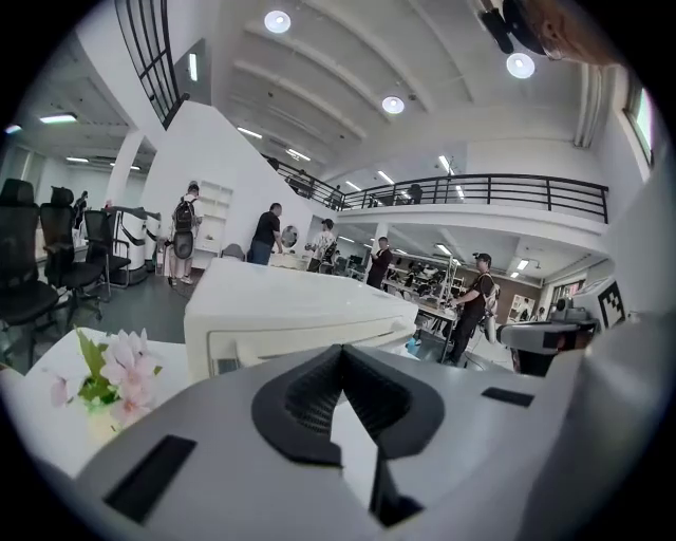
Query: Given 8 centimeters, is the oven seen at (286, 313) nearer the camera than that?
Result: No
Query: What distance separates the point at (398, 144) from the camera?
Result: 438.7 centimeters
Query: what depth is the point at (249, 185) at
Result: 299.3 centimeters
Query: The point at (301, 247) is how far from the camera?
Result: 416.0 centimeters
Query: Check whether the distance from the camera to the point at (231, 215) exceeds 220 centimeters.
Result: Yes
